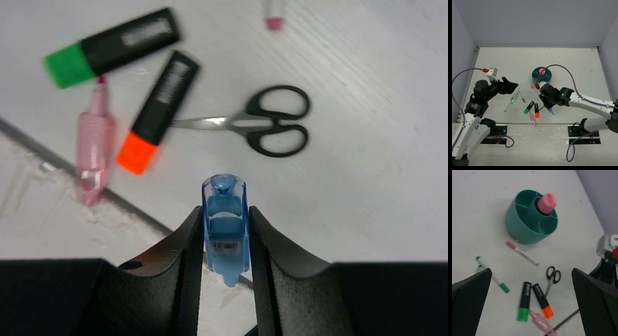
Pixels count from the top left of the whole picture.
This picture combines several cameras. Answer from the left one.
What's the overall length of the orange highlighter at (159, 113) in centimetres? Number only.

10.5

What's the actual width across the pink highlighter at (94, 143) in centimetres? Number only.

3.0

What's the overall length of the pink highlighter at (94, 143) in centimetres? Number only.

11.2

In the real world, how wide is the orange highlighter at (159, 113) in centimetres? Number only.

2.4

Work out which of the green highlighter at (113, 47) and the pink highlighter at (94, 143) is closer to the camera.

green highlighter

